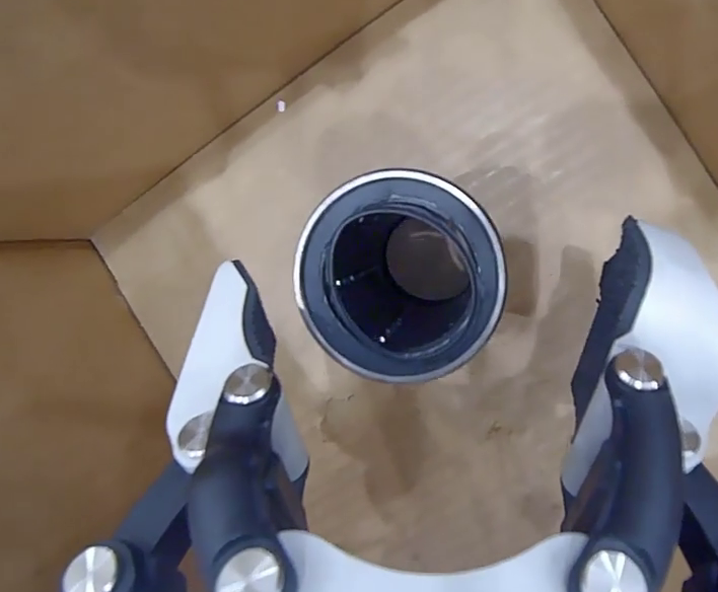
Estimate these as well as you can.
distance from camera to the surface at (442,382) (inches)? 7.2 in
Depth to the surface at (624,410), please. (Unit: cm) 7.4 cm
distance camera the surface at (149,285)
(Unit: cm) 20.8 cm
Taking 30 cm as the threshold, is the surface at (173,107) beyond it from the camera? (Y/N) N
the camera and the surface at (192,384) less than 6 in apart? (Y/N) Y
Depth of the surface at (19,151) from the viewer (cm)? 14.2 cm
